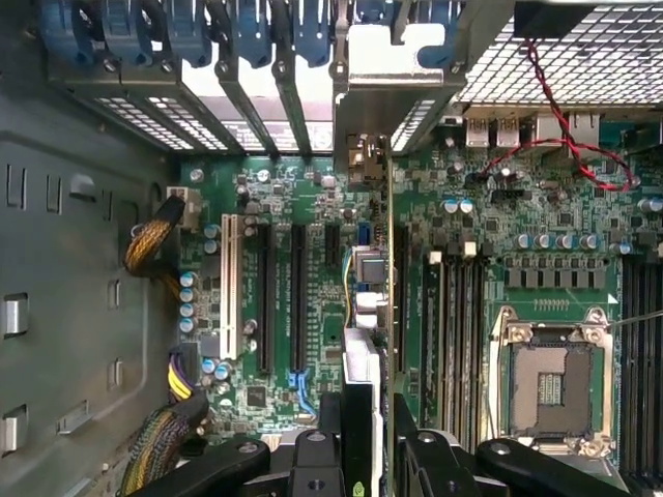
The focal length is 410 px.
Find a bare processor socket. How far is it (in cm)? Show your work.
Pixel: (549, 378)
Edges: (488, 381), (611, 381)
Apparent span = 611 − 488 = 123 px
Actual span ≈ 7.6 cm
Distance from the camera = focal length × actual span ÷ apparent span = 410 × 7.6 ÷ 123 = 25.3 cm
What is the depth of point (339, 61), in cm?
14.2
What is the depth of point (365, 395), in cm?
11.7
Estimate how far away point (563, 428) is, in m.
0.249
